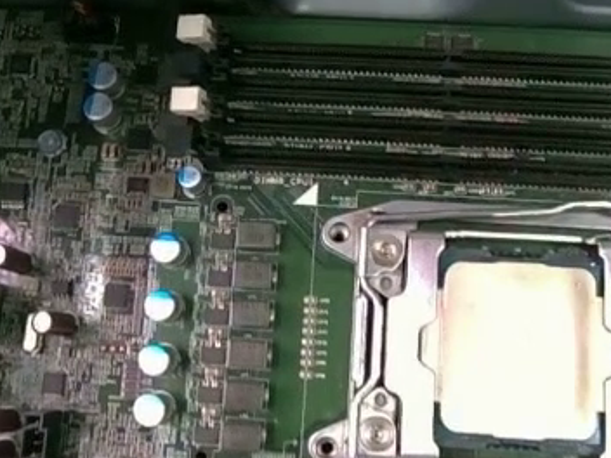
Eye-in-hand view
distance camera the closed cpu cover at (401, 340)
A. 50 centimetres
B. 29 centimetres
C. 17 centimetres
C
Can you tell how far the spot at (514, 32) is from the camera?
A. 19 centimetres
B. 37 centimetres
A
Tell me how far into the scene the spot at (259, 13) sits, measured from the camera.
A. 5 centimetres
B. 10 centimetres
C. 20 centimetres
C
